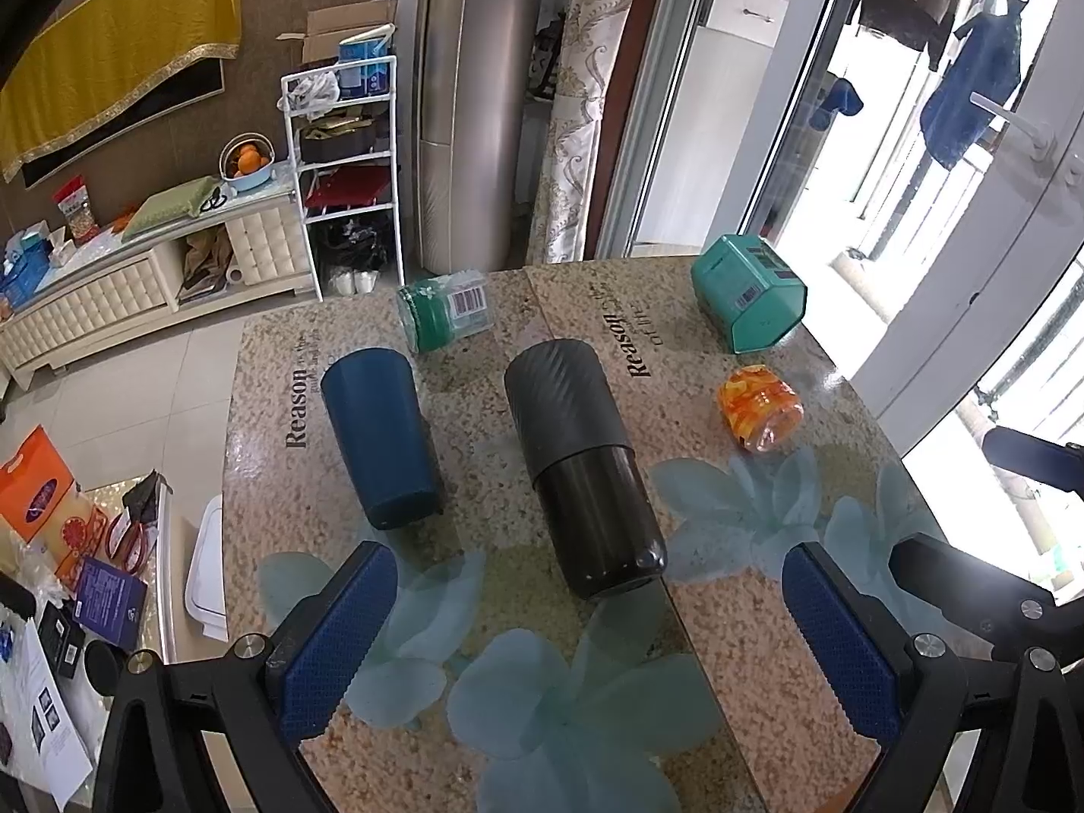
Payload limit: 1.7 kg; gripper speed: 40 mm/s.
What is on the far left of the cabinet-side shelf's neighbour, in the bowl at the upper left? It is a bowl holding round orange fruit.
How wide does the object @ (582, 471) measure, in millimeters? 71mm
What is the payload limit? The payload limit is 1.7 kg.
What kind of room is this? A cluttered living area at home
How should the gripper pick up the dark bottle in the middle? Grip across its narrow width, near the middle
